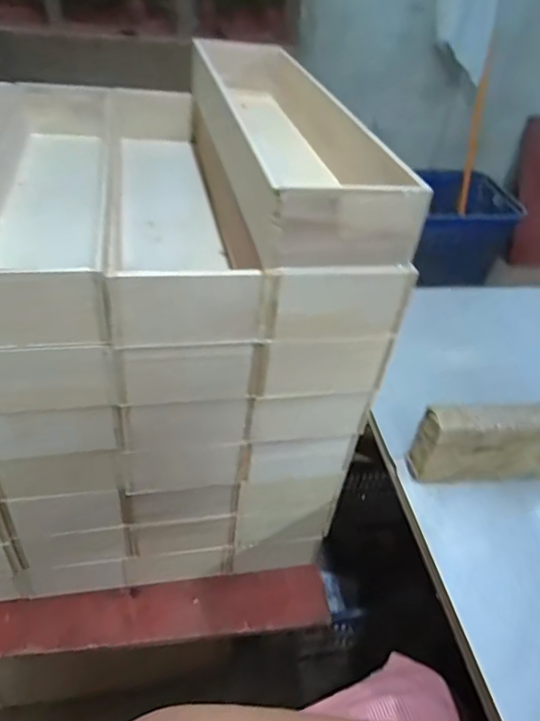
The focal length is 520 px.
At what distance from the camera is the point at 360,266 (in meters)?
0.493

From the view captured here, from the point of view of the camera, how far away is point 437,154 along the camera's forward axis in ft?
7.961

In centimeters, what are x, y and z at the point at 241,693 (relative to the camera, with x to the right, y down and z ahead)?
(-6.0, 68.6, 108.1)

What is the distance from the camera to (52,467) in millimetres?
593

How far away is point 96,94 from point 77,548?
0.675 meters

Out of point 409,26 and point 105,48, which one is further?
point 409,26

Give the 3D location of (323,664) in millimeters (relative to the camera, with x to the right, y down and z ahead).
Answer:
(114, 647, 1115)

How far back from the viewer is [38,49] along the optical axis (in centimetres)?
183.1

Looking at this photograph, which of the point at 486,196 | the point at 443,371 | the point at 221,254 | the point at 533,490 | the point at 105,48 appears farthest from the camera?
the point at 486,196

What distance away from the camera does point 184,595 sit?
0.777 meters

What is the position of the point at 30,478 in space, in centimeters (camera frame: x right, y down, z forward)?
(-27.3, 13.4, 59.7)

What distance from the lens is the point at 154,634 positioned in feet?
2.423

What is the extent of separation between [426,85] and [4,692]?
2.455m

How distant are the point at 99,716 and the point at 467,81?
95.73 inches

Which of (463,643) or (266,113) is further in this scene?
(266,113)

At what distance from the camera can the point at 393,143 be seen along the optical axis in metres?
2.419

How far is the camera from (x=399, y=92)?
2.259m

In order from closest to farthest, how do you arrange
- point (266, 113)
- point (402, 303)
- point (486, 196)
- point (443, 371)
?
point (402, 303) < point (266, 113) < point (443, 371) < point (486, 196)

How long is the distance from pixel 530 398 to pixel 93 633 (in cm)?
78.7

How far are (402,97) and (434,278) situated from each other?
79.6cm

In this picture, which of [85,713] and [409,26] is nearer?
[85,713]

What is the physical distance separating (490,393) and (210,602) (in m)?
0.599

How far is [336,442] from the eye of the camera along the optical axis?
2.153ft
